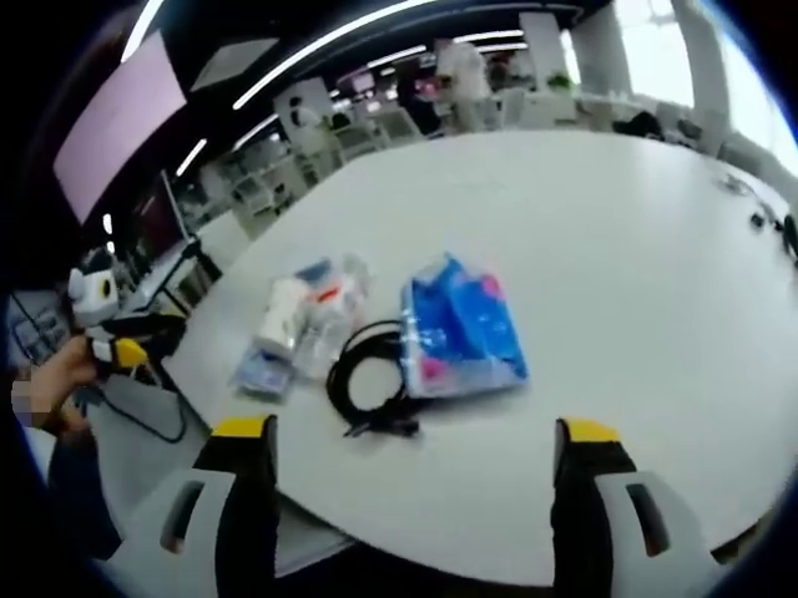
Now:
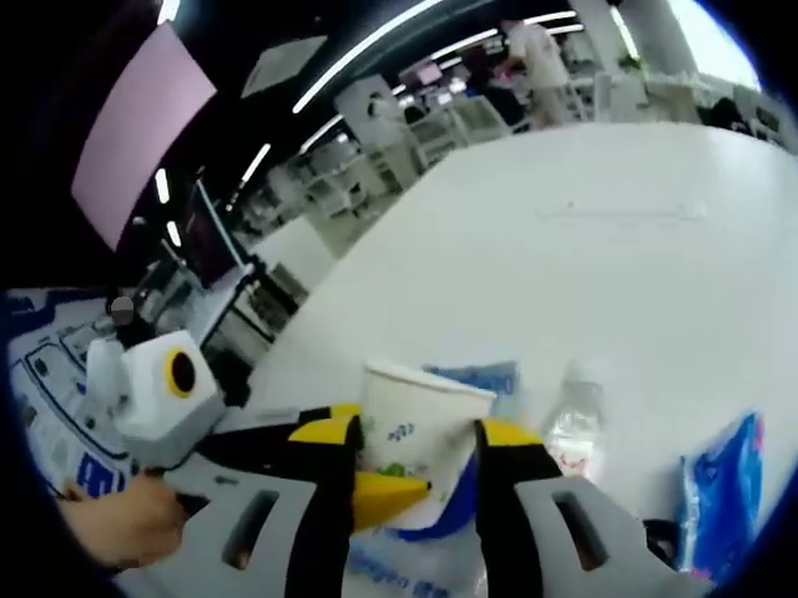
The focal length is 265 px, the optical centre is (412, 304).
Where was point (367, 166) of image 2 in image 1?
[293, 167]
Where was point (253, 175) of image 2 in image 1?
[186, 169]
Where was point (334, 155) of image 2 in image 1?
[265, 153]
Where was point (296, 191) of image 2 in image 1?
[224, 188]
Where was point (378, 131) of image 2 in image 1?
[303, 137]
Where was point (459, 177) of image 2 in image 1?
[350, 178]
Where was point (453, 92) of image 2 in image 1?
[386, 99]
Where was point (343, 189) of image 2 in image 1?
[269, 188]
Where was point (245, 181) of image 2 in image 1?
[178, 175]
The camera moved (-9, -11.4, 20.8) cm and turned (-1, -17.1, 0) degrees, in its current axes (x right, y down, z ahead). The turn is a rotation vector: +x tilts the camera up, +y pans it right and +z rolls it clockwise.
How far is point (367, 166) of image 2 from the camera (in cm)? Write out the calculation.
In image 1: (293, 167)
Lens distortion: too large to triangulate
Estimated depth ≈ 356.2 cm
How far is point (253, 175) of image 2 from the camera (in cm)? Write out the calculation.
In image 1: (186, 169)
Lens distortion: too large to triangulate
Estimated depth ≈ 386.1 cm
